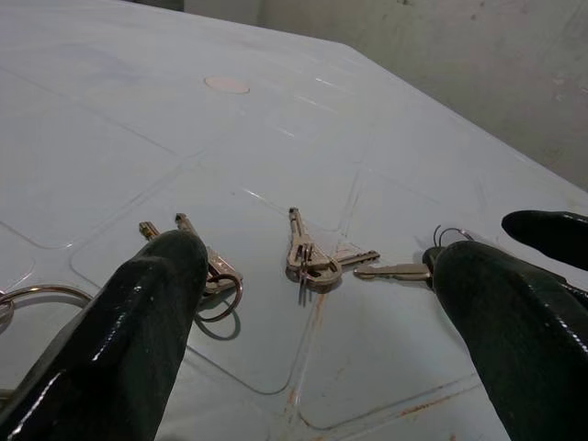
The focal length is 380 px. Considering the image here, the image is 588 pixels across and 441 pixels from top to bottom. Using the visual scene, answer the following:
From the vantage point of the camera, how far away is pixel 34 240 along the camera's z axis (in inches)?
6.55

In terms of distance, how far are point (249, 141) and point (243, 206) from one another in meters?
0.099

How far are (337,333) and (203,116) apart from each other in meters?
0.238

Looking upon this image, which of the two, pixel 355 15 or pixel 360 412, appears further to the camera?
pixel 355 15

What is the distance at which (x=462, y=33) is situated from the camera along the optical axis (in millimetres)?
798

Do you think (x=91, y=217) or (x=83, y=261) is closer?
(x=83, y=261)

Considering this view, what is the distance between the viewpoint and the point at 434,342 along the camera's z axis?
0.596 feet

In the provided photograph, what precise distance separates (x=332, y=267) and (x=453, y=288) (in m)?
0.112

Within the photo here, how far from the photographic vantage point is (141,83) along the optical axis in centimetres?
35.9

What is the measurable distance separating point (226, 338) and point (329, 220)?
114 mm

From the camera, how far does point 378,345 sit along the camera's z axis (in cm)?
17.1

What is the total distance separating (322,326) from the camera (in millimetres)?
171

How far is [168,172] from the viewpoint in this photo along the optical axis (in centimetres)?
24.1

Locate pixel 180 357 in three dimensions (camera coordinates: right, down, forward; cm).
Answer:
(-2.7, 3.2, 8.4)

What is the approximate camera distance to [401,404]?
149 millimetres

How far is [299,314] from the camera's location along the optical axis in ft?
0.568

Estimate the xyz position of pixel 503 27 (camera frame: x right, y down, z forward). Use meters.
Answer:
(0.419, -0.389, 0.754)

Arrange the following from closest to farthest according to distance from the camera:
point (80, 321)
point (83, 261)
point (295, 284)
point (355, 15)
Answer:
1. point (80, 321)
2. point (83, 261)
3. point (295, 284)
4. point (355, 15)

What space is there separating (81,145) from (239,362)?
0.183m

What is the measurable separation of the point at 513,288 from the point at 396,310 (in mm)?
126

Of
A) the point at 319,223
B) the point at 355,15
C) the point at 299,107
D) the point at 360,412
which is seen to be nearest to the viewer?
the point at 360,412

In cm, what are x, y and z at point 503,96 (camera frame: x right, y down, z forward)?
(42.3, -24.9, 76.1)

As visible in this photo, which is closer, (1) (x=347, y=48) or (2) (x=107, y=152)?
(2) (x=107, y=152)
